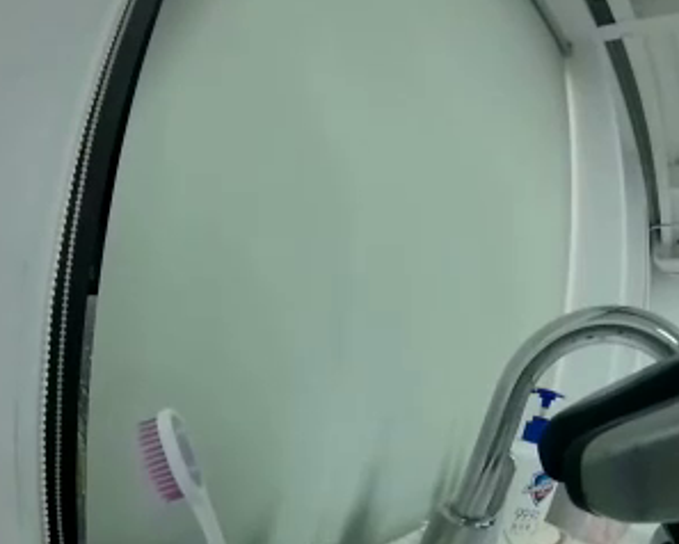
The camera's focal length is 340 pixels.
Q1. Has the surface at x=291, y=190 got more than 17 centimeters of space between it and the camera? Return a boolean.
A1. true

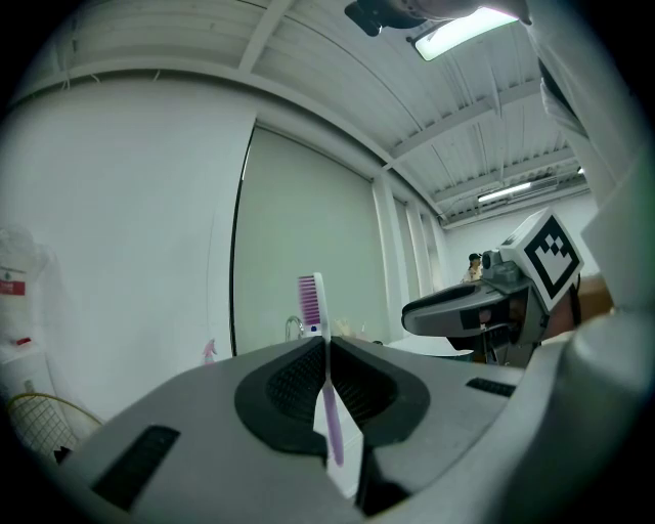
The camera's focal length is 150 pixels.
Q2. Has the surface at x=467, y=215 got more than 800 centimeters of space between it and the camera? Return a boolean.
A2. false

